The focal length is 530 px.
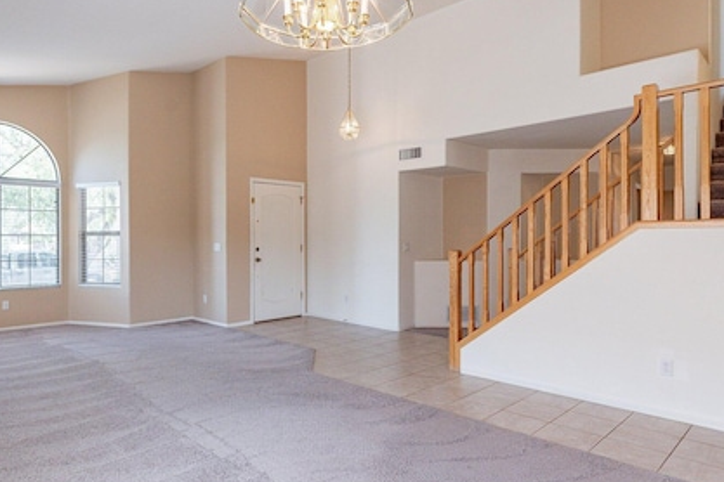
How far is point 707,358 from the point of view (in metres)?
3.70

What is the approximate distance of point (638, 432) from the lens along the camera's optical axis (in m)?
3.57

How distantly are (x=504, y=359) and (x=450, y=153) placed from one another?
2.56 metres

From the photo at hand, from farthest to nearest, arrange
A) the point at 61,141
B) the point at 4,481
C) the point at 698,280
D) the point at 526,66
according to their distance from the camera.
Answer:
the point at 61,141, the point at 526,66, the point at 698,280, the point at 4,481

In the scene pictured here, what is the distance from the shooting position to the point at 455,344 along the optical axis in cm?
499

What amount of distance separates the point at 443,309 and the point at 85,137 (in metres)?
5.50

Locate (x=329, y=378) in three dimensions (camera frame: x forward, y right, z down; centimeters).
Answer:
(468, -31, 122)

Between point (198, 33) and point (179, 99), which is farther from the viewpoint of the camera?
point (179, 99)

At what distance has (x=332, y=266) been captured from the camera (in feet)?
24.7

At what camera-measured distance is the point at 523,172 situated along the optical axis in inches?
283

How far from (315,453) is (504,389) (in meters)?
1.97

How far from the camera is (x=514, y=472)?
292 cm

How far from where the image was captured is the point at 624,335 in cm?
402

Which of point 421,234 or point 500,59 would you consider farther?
point 421,234

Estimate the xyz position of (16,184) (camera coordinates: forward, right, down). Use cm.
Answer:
(680, -472, -77)

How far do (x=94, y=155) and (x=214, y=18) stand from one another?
9.82 feet

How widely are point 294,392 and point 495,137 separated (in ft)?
12.0

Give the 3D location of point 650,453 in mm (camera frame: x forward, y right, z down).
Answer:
(3247, 1654, 1233)

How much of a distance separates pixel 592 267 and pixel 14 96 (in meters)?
7.24

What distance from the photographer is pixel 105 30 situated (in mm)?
5240

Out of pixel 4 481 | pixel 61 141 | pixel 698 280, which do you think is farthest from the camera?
pixel 61 141

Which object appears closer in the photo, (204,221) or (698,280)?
(698,280)

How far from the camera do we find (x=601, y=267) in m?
4.12
